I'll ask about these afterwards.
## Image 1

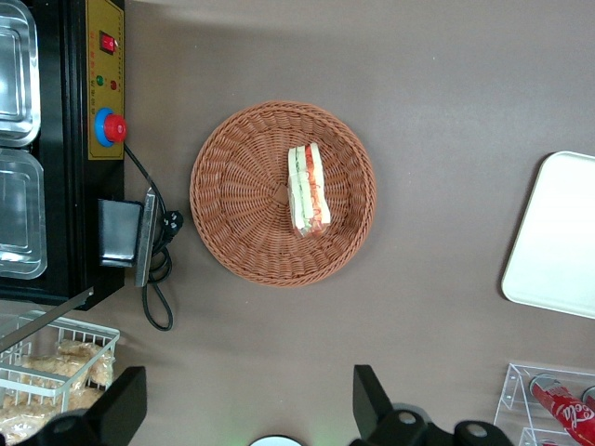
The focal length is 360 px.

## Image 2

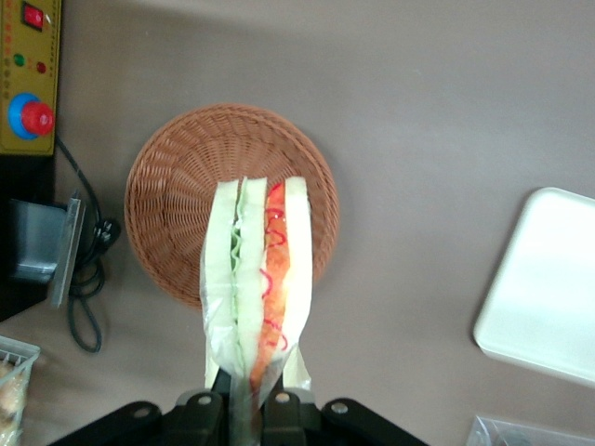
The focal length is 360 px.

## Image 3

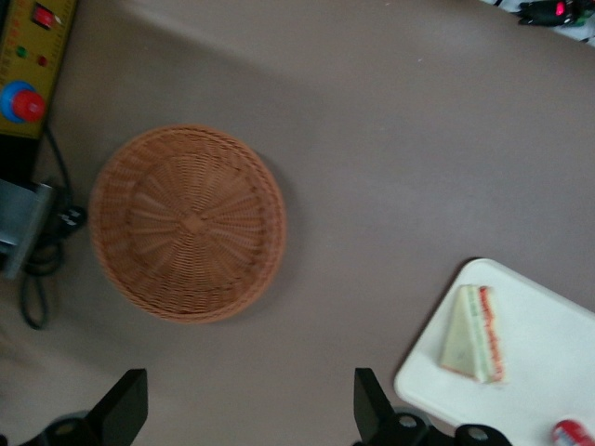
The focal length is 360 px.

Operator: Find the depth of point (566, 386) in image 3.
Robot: Somewhere near 57.4 cm.
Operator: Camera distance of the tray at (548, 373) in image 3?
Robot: Depth: 57.3 cm.
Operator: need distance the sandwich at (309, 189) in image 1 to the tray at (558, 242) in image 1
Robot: Around 44.2 cm, point to point.
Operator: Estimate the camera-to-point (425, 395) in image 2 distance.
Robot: Somewhere near 58.6 cm.
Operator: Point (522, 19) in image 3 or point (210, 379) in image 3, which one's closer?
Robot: point (522, 19) in image 3
